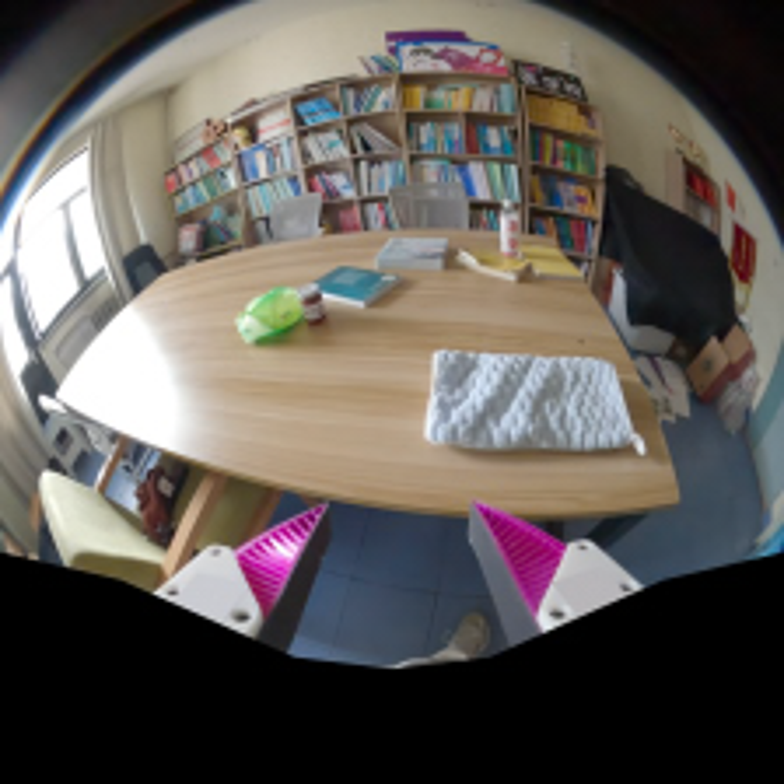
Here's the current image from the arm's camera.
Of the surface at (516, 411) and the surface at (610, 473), the surface at (516, 411) is higher.
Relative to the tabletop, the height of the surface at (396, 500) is zero inches.
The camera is fifteen inches above the tabletop.
